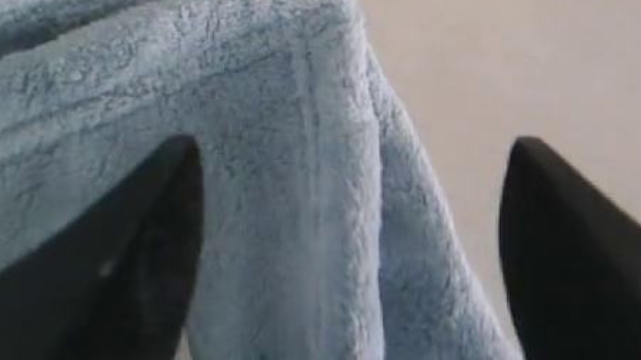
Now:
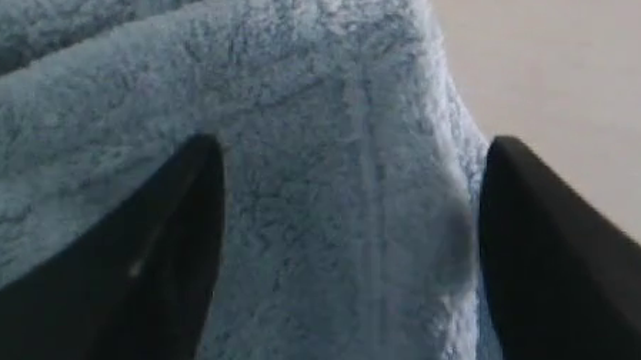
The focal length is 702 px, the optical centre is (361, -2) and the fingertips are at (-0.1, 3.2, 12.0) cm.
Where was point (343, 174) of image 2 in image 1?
[290, 123]
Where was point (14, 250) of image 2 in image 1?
[45, 176]
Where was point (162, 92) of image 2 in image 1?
[157, 57]
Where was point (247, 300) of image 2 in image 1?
[217, 216]
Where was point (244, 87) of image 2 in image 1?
[217, 57]
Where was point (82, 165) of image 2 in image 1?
[97, 110]
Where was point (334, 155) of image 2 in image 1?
[283, 108]
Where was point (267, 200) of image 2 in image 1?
[233, 141]
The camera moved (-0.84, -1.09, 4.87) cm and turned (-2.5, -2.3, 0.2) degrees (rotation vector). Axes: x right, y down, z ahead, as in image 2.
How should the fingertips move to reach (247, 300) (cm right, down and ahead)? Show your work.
In image 1: (217, 216)
Lens distortion: small
With the camera's turn undone = (217, 216) rotated by (2.5, 2.3, -0.2) degrees = (248, 182)
Parallax in y = 182 − 300 = -118 px
Pixels from centre = 182 − (-2) = 184 px
Depth = (focal length × move down − pixels from centre × move ahead) / parallax = (702 × (-1.09) − 184 × 4.87) / (-118) = (-765.18 − 896.08) / (-118) = -1661.26 / (-118) = 14.1 cm
Right of the camera = (x − centre x) × depth / focal length = (247 − 361) × 14.1 / 702 = -2.3 cm
Down from the camera = (y − centre y) × depth / focal length = (300 − (-2)) × 14.1 / 702 = 6.1 cm
Offset = (right, down, depth) − fingertips = (-2.3, 6.1, 14.1) − (-0.1, 3.2, 12.0) = (-2.2, 2.9, 2.1) cm
Would closing now pinch that exact spot? no
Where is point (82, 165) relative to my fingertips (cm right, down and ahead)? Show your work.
In image 1: (97, 110)
Lens distortion: small
With the camera's turn undone = (97, 110) rotated by (2.5, 2.3, -0.2) degrees = (130, 78)
Parallax in y = 78 − 165 = -87 px
Pixels from centre = 78 − (-2) = 80 px
Depth = (focal length × move down − pixels from centre × move ahead) / parallax = (702 × (-1.09) − 80 × 4.87) / (-87) = (-765.18 − 389.6) / (-87) = -1154.78 / (-87) = 13.3 cm
Right of the camera = (x − centre x) × depth / focal length = (82 − 361) × 13.3 / 702 = -5.3 cm
Down from the camera = (y − centre y) × depth / focal length = (165 − (-2)) × 13.3 / 702 = 3.2 cm
Offset = (right, down, depth) − fingertips = (-5.3, 3.2, 13.3) − (-0.1, 3.2, 12.0) = (-5.2, 0.0, 1.3) cm
Would closing now pinch that exact spot? no
